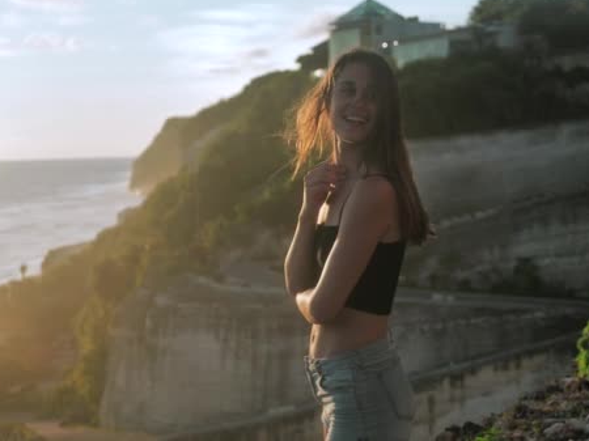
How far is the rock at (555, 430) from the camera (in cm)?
627.3
